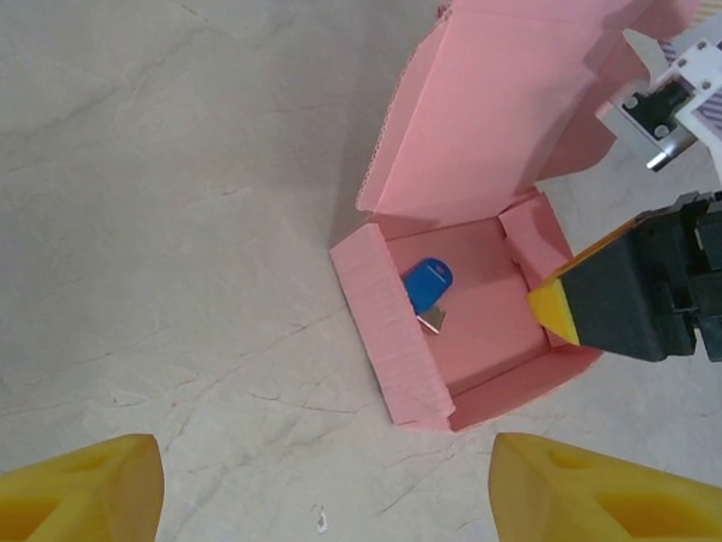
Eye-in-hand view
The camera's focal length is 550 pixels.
| lateral correction for the pink paper box at (502, 89) (cm) | 9 right |
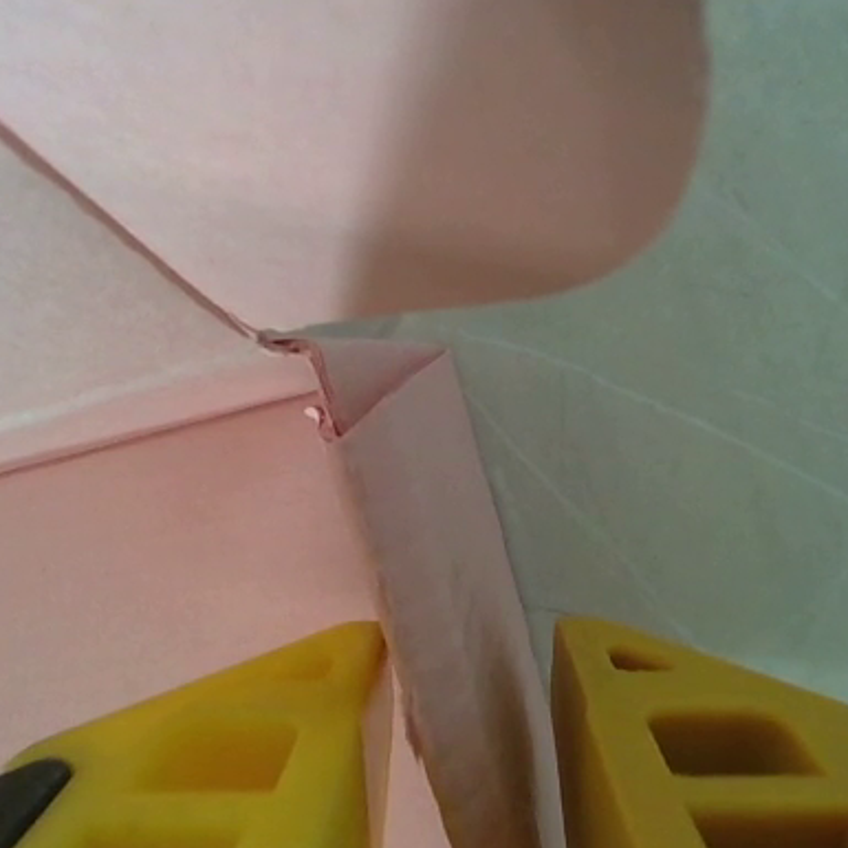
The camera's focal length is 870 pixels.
| lateral correction for the box at (137, 95) (cm) | 4 left |
